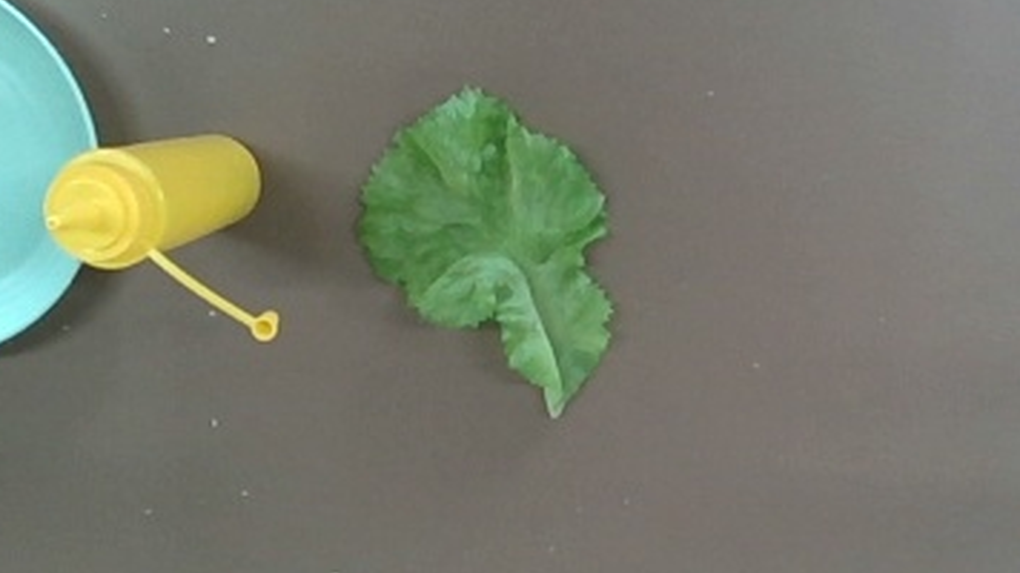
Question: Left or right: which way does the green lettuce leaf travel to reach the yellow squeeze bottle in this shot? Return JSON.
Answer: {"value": "left"}

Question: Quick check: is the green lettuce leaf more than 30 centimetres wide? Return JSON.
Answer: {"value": false}

